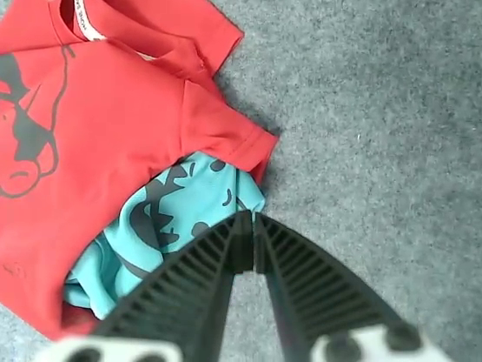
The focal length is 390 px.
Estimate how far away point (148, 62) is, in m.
0.24
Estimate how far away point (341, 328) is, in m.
0.08
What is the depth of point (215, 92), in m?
0.25
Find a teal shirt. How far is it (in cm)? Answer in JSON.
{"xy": [181, 206], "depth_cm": 23.5}
